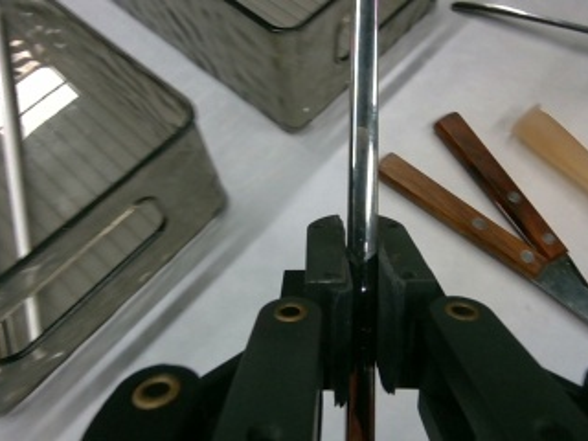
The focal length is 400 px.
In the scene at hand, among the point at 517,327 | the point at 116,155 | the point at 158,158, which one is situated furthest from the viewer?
the point at 116,155

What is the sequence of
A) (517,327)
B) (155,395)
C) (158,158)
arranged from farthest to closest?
(517,327) → (158,158) → (155,395)

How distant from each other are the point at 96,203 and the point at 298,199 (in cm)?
10.7

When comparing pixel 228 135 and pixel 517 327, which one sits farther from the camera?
pixel 228 135

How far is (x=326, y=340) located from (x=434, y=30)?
257 millimetres

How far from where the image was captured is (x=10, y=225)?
0.23 m

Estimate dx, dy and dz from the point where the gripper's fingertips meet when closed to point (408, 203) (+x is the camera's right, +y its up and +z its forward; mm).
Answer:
(47, 17, 105)

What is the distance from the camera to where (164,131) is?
0.717 ft

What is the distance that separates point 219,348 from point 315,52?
149 millimetres

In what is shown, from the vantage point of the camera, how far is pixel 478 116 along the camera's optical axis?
236 mm

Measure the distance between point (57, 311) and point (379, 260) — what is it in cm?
18.2

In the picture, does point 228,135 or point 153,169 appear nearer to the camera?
point 153,169

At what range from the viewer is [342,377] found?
0.08 meters

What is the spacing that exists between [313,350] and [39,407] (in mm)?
189

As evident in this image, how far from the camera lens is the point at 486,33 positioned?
0.26 m

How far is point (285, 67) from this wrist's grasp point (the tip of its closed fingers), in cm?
11.2

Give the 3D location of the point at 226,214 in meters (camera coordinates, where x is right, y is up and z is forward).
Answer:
(-0.036, 0.003, 0.222)

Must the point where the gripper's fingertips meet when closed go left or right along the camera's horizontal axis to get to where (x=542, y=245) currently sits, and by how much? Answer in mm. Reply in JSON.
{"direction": "right", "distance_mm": 108}

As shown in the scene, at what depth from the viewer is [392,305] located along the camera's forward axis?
0.08m

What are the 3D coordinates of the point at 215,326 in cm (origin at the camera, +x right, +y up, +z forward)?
(-3.8, -5.2, 19.9)

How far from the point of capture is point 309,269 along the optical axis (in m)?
0.08

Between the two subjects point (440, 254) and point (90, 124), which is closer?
point (440, 254)

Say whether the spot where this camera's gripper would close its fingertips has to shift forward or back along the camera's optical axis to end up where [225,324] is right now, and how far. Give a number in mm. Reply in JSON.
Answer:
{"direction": "forward", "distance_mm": 87}

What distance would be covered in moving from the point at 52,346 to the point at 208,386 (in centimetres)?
15.1

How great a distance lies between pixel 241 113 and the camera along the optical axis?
0.812 ft

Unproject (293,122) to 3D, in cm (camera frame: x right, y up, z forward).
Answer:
(0.0, 5.6, 22.9)

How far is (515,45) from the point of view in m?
0.25
